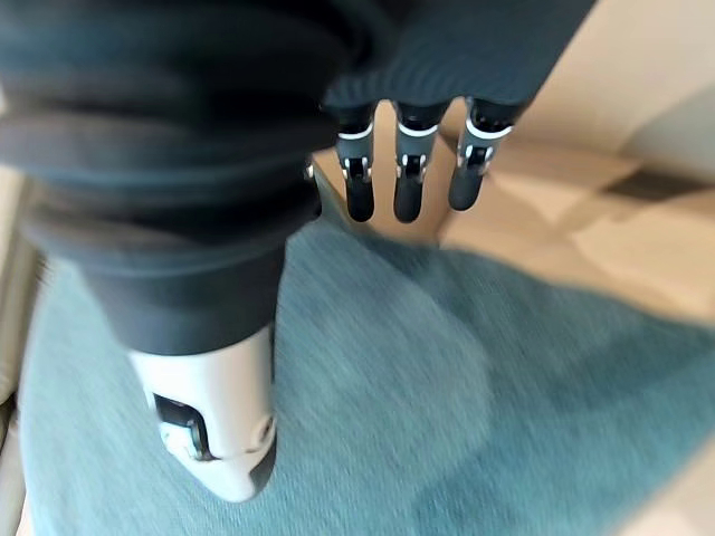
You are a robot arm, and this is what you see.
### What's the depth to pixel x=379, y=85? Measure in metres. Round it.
About 0.07 metres

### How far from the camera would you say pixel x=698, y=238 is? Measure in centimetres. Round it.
About 15 centimetres

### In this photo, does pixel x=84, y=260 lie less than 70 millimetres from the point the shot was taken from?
Yes

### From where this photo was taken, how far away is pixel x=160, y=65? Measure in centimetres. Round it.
About 4 centimetres

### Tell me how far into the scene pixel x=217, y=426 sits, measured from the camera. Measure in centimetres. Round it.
About 8 centimetres

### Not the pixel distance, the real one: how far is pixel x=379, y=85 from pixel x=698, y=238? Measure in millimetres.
About 167 millimetres

